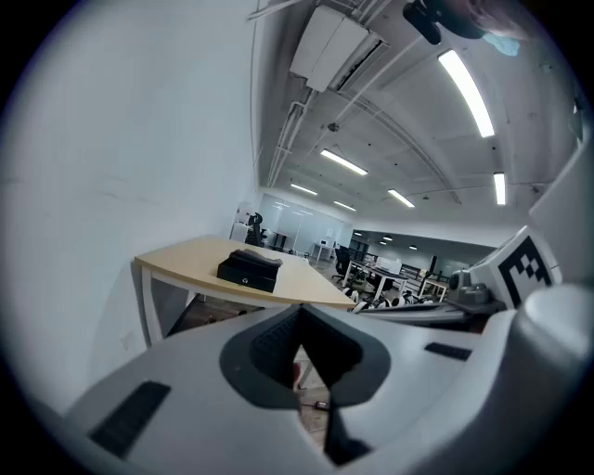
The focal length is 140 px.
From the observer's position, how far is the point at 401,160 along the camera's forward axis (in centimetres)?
258.1

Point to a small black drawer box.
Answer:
(248, 270)

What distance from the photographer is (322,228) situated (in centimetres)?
484.1

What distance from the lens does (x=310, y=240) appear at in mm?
4830

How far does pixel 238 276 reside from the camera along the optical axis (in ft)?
1.62

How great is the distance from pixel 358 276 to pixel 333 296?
3.36 m

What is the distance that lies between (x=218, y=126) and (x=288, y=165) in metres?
4.20

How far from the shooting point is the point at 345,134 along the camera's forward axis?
8.351 ft

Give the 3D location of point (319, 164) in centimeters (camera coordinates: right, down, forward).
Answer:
(66.8, -223.2, 400.6)

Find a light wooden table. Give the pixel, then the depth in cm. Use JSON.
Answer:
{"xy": [185, 256], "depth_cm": 55.5}

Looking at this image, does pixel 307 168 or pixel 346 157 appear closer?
pixel 346 157

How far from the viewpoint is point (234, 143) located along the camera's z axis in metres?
1.13

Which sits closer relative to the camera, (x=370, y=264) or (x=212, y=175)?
(x=212, y=175)

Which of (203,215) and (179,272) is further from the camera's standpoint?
(203,215)

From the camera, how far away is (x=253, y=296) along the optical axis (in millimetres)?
471

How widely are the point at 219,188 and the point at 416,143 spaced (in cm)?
309.4

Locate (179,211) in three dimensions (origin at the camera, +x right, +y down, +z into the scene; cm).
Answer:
(-68.5, -14.5, 66.4)

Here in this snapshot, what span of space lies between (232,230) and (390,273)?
2889 millimetres

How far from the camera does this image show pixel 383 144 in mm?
2381
